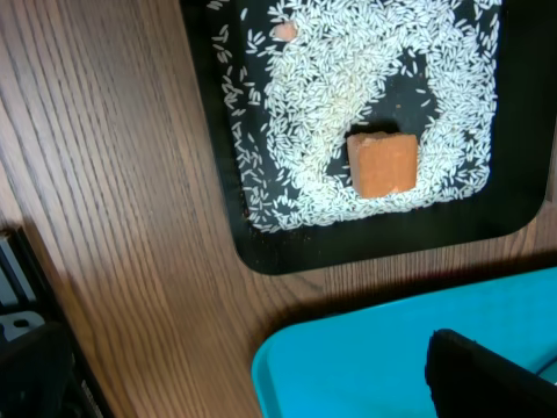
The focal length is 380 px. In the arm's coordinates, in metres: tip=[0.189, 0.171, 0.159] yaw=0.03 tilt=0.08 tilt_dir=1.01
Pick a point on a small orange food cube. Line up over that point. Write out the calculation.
Small orange food cube: pixel (383, 155)
Going straight down, the gripper lands at: (238, 166)
Gap right in the picture ~ 0.085 m
Gap up in the picture ~ 0.013 m
Picture right, in the arm's axes = (cos(yaw), sin(yaw)) = (cos(0.03), sin(0.03)) = (1.000, 0.030)
Picture up, in the arm's axes = (-sin(yaw), cos(yaw)) = (-0.030, 1.000)
Move = gap right * picture right + gap up * picture up = 0.085 * (1.000, 0.030) + 0.013 * (-0.030, 1.000) = (0.085, 0.016) m
Target = tip + move = (0.189, 0.171) + (0.085, 0.016) = (0.274, 0.187) m
Length of the move = sqrt(0.085**2 + 0.016**2) = 0.086 m
Lined up already (within 0.02 m)? 0.086 >= 0.02, so no
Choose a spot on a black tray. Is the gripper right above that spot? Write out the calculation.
Black tray: pixel (484, 216)
Going straight down, the gripper lands at: (238, 166)
Gap right in the picture ~ 0.173 m
Gap up in the picture ~ -0.035 m
Picture right, in the arm's axes = (cos(yaw), sin(yaw)) = (cos(0.03), sin(0.03)) = (1.000, 0.030)
Picture up, in the arm's axes = (-sin(yaw), cos(yaw)) = (-0.030, 1.000)
Move = gap right * picture right + gap up * picture up = 0.173 * (1.000, 0.030) + (-0.035) * (-0.030, 1.000) = (0.174, -0.030) m
Target = tip + move = (0.189, 0.171) + (0.174, -0.030) = (0.363, 0.141) m
Length of the move = sqrt(0.174**2 + (-0.030)**2) = 0.177 m
Lined up (within 0.02 m)? 0.177 >= 0.02, so no
